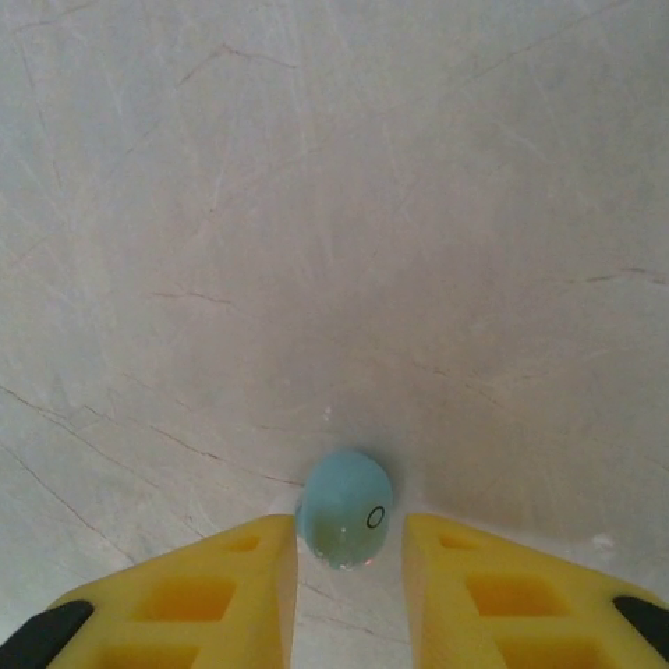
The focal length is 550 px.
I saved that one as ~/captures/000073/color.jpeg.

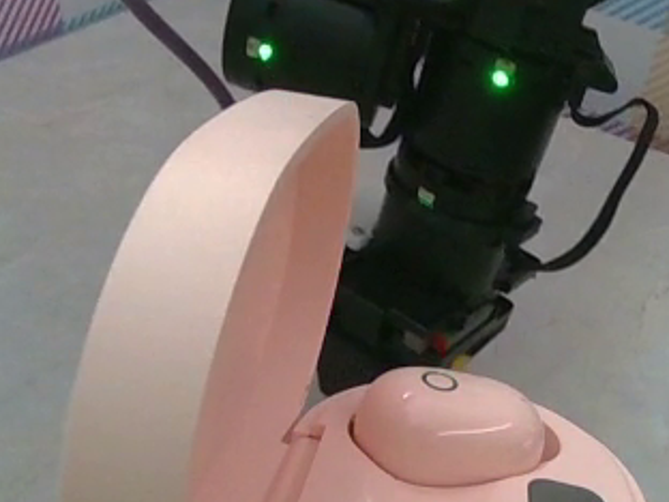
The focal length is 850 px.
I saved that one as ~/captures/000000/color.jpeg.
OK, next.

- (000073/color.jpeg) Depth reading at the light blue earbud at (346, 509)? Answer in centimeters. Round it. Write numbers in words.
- nine centimetres
